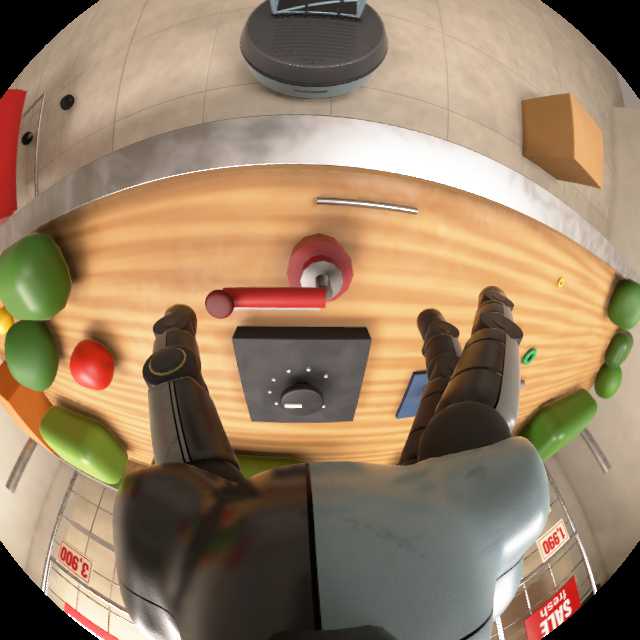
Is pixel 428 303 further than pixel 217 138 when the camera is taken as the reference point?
Yes

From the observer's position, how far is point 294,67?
0.48 metres

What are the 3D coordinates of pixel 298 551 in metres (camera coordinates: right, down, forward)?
(-0.002, 0.025, 0.017)

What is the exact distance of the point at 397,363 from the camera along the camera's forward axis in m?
0.40

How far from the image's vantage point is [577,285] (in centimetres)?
34.2

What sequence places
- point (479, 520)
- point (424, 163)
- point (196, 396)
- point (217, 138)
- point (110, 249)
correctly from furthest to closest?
point (110, 249) > point (424, 163) > point (217, 138) > point (196, 396) > point (479, 520)

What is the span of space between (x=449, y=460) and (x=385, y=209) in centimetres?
28.7

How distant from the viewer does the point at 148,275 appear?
28.9 cm

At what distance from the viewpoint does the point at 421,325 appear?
155mm

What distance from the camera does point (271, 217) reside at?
0.880 feet

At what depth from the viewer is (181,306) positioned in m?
0.14

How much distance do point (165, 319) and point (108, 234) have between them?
0.975 ft

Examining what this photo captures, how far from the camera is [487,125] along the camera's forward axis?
0.76 meters

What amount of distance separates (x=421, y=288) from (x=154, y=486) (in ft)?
1.19

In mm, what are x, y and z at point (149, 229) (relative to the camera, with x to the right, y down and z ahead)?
(-243, -129, 255)

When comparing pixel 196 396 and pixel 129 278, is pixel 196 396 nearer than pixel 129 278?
Yes

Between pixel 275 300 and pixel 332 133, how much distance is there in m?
0.18

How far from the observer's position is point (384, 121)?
0.81 metres

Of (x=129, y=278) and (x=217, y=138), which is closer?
(x=217, y=138)

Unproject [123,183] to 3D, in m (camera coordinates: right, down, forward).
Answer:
(-0.246, -0.171, 0.183)

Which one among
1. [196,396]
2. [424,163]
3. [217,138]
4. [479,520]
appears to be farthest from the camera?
[424,163]

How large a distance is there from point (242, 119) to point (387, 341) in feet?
1.22

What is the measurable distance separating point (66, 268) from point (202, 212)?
11.39 inches
